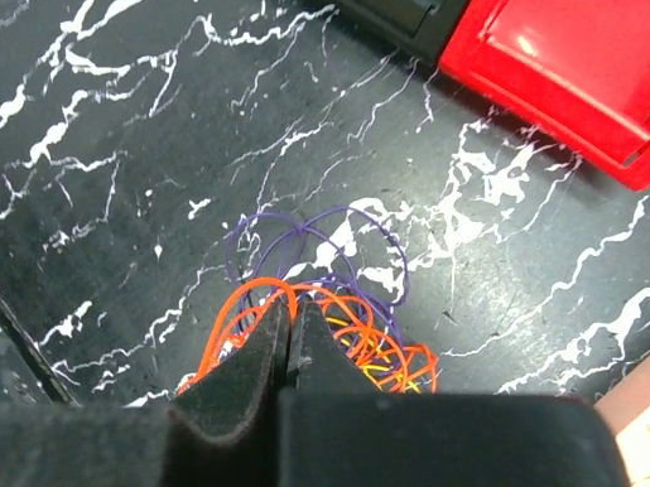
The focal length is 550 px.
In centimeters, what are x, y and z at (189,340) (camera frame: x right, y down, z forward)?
(-7.9, 5.6, 31.8)

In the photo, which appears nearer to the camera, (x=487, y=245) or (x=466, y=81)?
(x=466, y=81)

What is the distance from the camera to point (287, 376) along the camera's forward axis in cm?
9.2

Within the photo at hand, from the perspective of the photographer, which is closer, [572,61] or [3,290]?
[572,61]

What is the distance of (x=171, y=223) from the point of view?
1.054 ft

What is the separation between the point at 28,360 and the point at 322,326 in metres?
0.283

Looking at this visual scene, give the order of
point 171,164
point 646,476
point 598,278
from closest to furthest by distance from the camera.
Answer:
point 646,476 → point 598,278 → point 171,164

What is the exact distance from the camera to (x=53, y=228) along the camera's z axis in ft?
1.080

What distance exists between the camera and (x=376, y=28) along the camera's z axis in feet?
0.926

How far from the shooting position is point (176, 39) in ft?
1.067

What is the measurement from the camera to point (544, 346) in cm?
29.7

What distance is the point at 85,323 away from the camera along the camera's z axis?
12.78 inches

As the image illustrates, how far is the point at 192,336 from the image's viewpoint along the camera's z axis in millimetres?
317

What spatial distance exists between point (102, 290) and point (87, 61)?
0.140 meters

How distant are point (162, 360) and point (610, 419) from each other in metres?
0.243

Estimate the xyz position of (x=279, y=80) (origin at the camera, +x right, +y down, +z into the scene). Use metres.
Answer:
(-0.026, -0.095, 0.318)

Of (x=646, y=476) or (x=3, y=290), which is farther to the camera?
(x=3, y=290)

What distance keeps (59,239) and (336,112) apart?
0.182m

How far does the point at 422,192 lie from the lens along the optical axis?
1.007ft

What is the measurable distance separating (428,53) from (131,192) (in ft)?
0.609

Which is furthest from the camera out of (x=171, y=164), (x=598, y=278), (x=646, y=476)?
(x=171, y=164)

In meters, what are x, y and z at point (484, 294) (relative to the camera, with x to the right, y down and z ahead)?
(0.087, 0.028, 0.301)

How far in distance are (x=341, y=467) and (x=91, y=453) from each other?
14 millimetres
